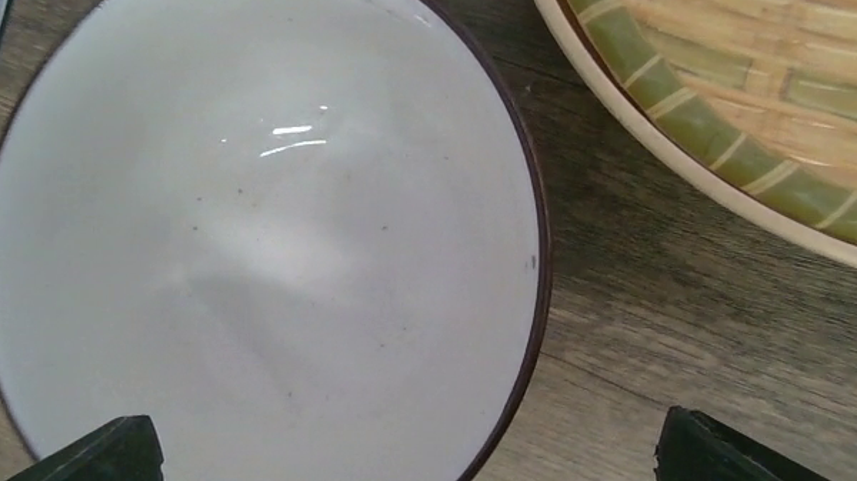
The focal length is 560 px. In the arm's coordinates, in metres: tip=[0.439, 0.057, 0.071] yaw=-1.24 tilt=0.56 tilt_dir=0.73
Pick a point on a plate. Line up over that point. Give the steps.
Plate: at (264, 231)
Going straight down, the gripper lands at: (411, 443)
Offset right in the picture ≈ -0.052 m
Offset up in the picture ≈ 0.043 m
Picture right, in the arm's axes = (cos(yaw), sin(yaw)) = (cos(-1.24), sin(-1.24)) = (0.325, -0.946)
Picture up, in the arm's axes = (-sin(yaw), cos(yaw)) = (0.946, 0.325)
Move = offset right · picture right + offset up · picture up = -0.052 · (0.325, -0.946) + 0.043 · (0.946, 0.325) = (0.024, 0.063) m
Goal = tip + move = (0.439, 0.057) + (0.024, 0.063) = (0.463, 0.120) m
Distance to move = √(0.024² + 0.063²) = 0.067 m
Lined up to begin with (within 0.02 m)? 0.067 ≥ 0.02, so no
